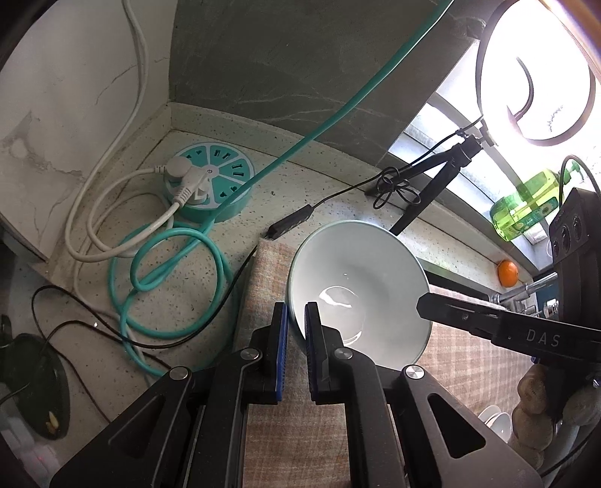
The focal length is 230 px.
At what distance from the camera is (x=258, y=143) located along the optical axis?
327mm

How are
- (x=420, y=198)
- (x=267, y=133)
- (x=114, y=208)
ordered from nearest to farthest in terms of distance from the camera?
(x=114, y=208), (x=420, y=198), (x=267, y=133)

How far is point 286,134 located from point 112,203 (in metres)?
0.26

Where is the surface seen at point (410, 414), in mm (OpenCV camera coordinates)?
(34, 50, 49)

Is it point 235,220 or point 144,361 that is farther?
point 235,220

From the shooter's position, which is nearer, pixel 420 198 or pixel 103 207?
pixel 103 207

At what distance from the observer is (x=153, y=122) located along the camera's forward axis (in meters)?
0.25

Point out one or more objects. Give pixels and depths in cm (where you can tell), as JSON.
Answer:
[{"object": "round teal power strip", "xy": [213, 183], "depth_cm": 25.4}, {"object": "orange", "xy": [507, 274]}, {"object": "green bottle", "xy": [524, 206]}, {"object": "pale teal bowl", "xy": [356, 285], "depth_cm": 16.6}, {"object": "plaid cloth", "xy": [468, 361], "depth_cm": 26.0}]

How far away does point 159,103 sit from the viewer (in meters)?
0.25

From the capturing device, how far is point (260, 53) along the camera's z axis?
0.21 m

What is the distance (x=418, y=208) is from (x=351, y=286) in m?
0.20

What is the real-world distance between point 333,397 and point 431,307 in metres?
0.11

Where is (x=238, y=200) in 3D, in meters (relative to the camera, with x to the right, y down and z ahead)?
(-0.065, -0.055, 0.254)

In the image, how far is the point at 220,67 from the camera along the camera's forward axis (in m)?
0.23

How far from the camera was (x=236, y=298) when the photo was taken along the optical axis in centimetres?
23.0

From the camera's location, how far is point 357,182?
36.5cm

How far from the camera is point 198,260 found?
0.784 ft

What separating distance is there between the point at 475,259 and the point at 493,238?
7.4 centimetres
